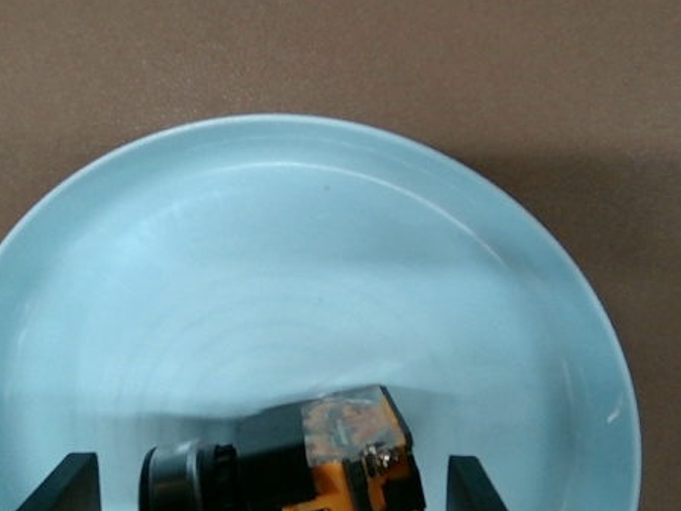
measured depth of the spot at pixel (x=465, y=2) (centimetres): 15.2
the light blue plate at pixel (x=275, y=244) farther than the orange switch at pixel (x=291, y=493) by (centimetres): 2.1
the spot at pixel (x=195, y=69) observed depth (centimetres): 15.6
the spot at pixel (x=523, y=58) observed depth (centimetres): 15.4
the spot at pixel (x=526, y=53) distance to camera (centimetres): 15.4
